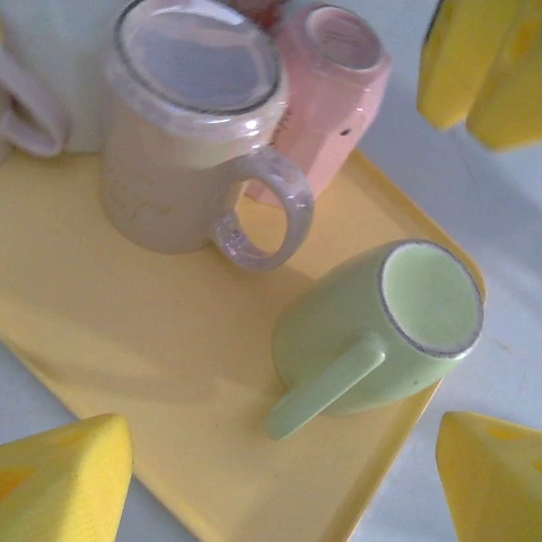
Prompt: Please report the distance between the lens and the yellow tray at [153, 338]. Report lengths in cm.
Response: 25.1 cm.

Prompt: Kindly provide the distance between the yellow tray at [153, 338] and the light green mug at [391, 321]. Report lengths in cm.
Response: 13.5 cm.

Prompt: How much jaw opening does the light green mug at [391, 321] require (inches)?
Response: 2.8 in.

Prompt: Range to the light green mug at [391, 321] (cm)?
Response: 18.8 cm.

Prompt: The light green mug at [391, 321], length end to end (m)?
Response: 0.118 m.

